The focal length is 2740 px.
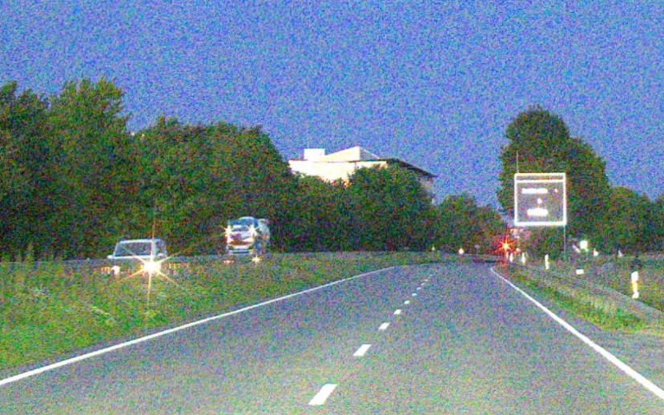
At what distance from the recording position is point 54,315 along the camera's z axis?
39.5m

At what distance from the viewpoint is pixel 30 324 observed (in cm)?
3622

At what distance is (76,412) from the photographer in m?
24.7

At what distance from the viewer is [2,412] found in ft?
81.0

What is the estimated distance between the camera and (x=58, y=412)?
81.0ft
